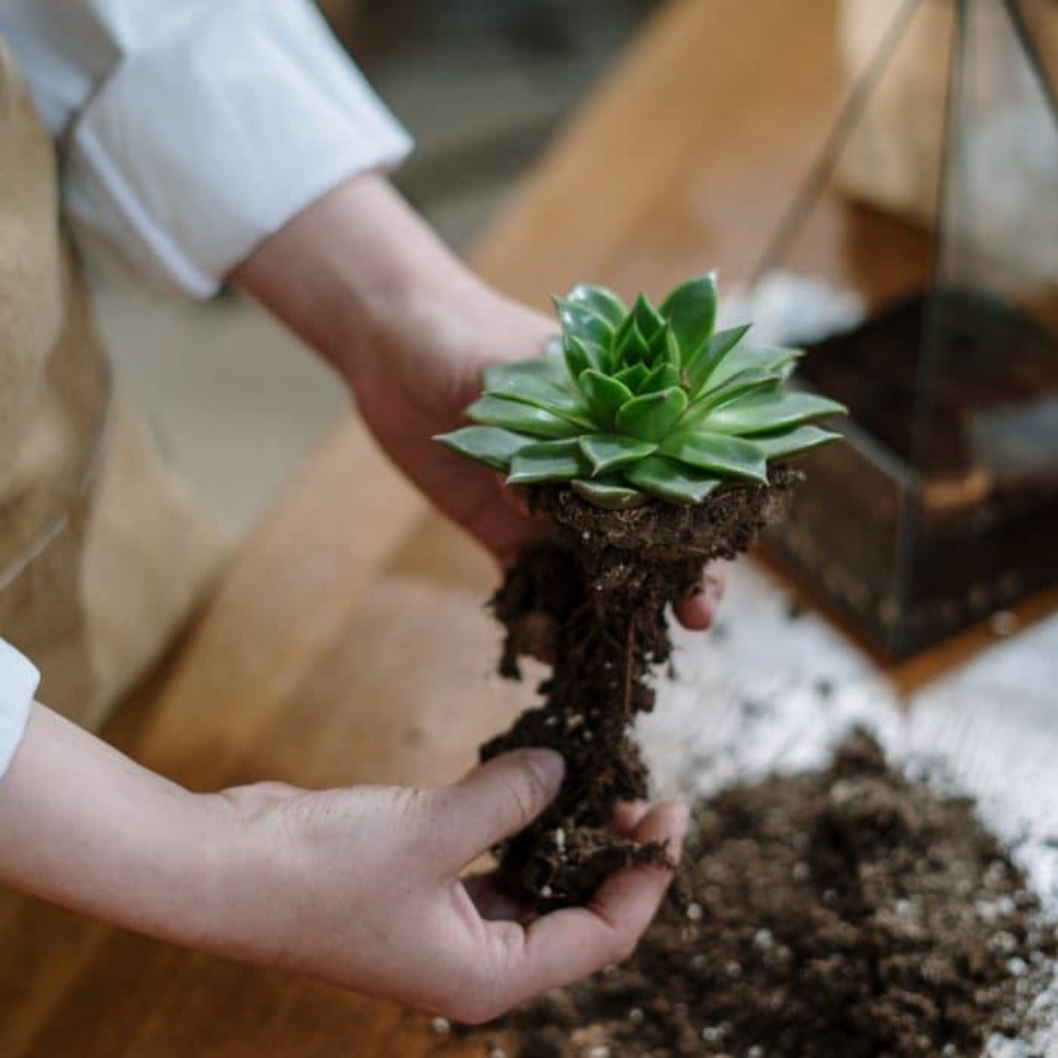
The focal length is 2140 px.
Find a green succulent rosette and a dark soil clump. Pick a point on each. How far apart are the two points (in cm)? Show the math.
Green succulent rosette: pixel (644, 404), depth ≈ 59.2 cm
Dark soil clump: pixel (603, 659), depth ≈ 65.9 cm
Offset across the image ≈ 7.5 cm
Depth offset = 65.9 - 59.2 = 6.7 cm
Distance = sqrt(offset across the image^2 + depth offset^2) = sqrt(7.5^2 + 6.7^2) = 10.1 cm
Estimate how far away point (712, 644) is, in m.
0.79
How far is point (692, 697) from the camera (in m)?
0.76
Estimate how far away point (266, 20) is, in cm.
75.1
